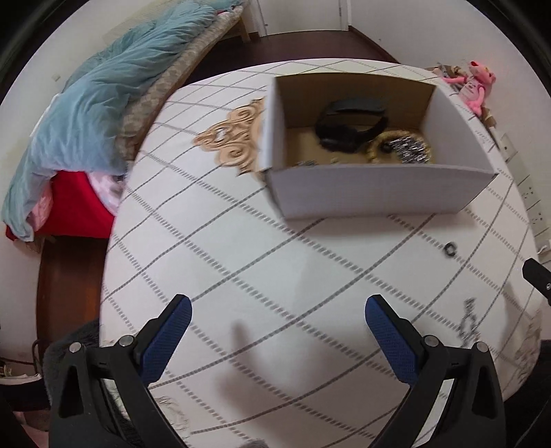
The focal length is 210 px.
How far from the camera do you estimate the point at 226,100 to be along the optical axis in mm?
268

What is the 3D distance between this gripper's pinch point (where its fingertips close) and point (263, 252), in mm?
48

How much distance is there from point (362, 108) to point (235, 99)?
0.203m

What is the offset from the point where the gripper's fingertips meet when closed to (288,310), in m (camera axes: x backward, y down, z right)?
(-0.022, 0.023, 0.009)

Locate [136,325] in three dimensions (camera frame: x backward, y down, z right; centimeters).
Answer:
(-16.5, 9.3, -14.3)

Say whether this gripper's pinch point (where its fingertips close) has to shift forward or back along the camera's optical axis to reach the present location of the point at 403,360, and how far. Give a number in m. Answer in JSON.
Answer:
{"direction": "back", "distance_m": 0.068}

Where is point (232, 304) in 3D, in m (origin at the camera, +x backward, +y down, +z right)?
(-0.161, 0.056, -0.036)

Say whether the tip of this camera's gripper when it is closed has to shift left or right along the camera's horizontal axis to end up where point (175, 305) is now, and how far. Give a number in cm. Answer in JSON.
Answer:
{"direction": "left", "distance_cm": 5.2}

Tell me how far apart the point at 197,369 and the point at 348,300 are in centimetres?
13.8

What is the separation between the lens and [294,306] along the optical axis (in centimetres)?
15.3

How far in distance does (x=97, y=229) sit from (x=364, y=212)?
68.8 cm

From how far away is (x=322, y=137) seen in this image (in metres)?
0.191

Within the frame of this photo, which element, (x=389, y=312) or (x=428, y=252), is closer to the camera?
(x=389, y=312)

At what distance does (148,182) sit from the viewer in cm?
23.1

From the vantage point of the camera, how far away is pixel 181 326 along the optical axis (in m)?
0.096

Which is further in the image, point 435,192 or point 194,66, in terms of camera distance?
point 194,66

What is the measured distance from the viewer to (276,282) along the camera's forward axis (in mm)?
162

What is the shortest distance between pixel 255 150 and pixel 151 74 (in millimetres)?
476

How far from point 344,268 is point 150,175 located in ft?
0.836

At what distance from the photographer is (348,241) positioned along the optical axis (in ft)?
0.536

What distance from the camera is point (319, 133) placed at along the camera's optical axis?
18.7 cm

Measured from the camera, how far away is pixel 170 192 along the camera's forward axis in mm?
216

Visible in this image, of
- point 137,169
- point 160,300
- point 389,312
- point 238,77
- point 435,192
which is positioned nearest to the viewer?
point 389,312

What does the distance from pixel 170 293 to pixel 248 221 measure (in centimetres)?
9.9

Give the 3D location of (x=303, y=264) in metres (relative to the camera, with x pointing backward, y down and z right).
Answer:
(-0.163, 0.024, 0.021)

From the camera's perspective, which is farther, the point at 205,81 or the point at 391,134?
the point at 205,81

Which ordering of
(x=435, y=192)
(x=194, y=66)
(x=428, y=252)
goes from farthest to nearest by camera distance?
(x=194, y=66), (x=428, y=252), (x=435, y=192)
